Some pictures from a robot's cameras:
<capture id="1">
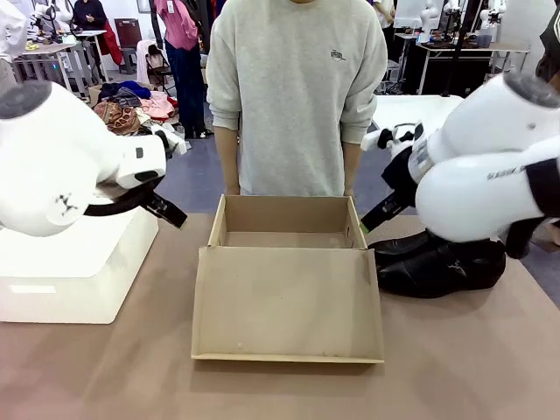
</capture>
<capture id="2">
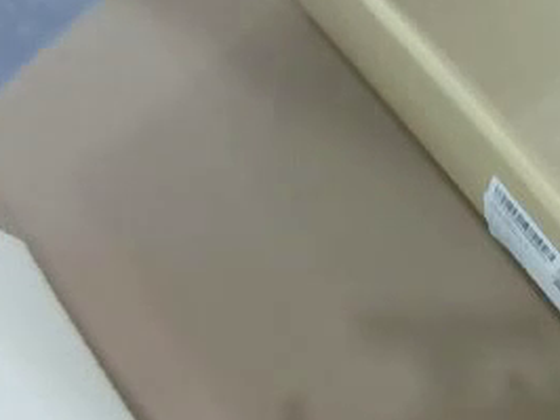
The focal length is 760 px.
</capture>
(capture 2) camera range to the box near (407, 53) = 23.7cm.
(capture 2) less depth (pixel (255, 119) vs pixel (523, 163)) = Pixel (523, 163).
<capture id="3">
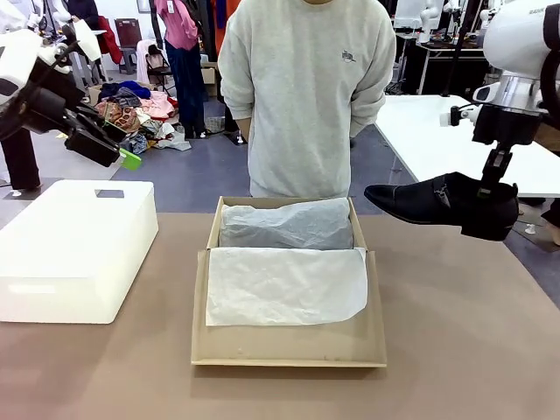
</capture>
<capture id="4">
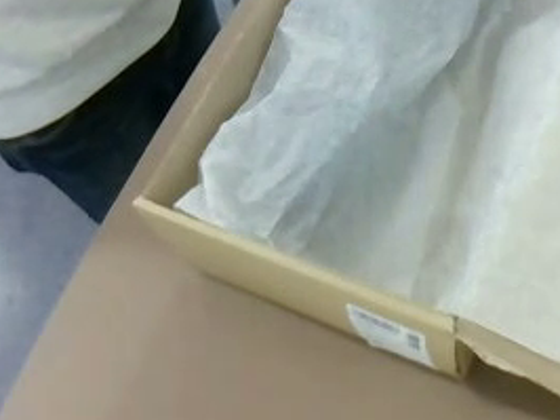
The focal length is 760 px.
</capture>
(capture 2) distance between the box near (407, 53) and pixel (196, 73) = 17.1cm.
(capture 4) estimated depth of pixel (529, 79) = 44.0cm.
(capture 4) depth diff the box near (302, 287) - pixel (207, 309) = -10.0cm.
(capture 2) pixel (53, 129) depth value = 40.1cm.
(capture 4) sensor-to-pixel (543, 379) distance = 38.5cm.
